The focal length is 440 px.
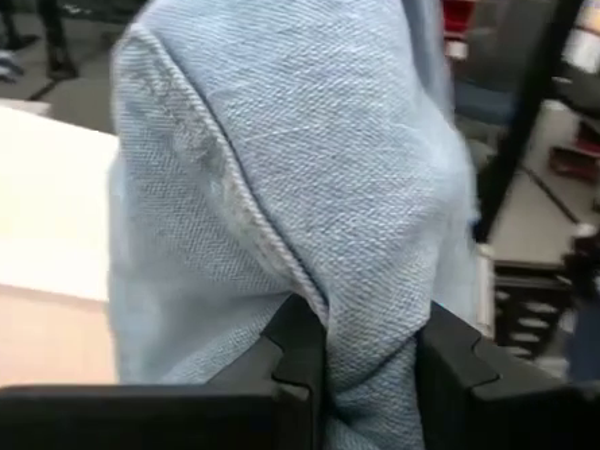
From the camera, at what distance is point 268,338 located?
73mm

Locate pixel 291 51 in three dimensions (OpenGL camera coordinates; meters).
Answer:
(-0.002, 0.035, -0.089)

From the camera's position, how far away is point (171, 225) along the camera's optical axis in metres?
0.098

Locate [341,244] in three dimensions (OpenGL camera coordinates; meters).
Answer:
(0.008, -0.004, -0.080)

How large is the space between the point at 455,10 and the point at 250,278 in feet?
11.956

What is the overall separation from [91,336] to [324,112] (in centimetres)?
43.2

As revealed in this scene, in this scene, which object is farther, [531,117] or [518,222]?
[518,222]

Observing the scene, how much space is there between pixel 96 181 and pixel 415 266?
641mm

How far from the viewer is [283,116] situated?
8.7 centimetres

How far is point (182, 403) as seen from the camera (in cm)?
3.5

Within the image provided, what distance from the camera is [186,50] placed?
8.9 cm

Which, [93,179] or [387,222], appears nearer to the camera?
[387,222]

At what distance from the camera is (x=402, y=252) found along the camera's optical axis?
0.081m

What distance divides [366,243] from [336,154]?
0.062ft

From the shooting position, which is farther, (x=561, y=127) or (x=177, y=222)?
(x=561, y=127)

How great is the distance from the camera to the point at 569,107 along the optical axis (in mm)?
2831

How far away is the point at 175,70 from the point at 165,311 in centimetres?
5.5

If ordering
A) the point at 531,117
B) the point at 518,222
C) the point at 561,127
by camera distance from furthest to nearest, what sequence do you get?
the point at 561,127, the point at 518,222, the point at 531,117

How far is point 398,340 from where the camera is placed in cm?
7.6

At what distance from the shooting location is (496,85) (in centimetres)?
272.0

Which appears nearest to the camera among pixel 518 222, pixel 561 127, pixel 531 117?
pixel 531 117

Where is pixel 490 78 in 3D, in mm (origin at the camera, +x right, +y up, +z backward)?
(1213, 933, -2726)

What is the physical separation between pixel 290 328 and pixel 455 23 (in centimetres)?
367.5
